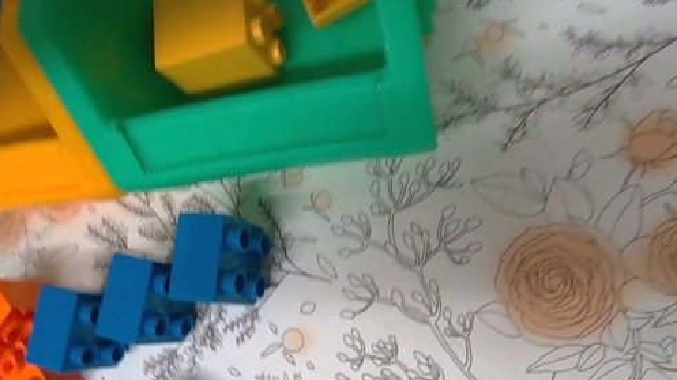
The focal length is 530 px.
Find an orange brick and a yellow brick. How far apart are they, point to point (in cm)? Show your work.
Orange brick: at (4, 304), depth ≈ 21.5 cm
Yellow brick: at (215, 23), depth ≈ 19.4 cm
Difference in the image plane ≈ 13.9 cm
Depth difference = 21.5 - 19.4 = 2.1 cm
Straight-line distance = √(difference in the image plane² + depth difference²) = √(13.9² + 2.1²) = 14.1 cm
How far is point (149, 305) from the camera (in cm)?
19.5
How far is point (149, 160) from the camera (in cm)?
19.1
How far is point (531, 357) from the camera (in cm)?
17.5
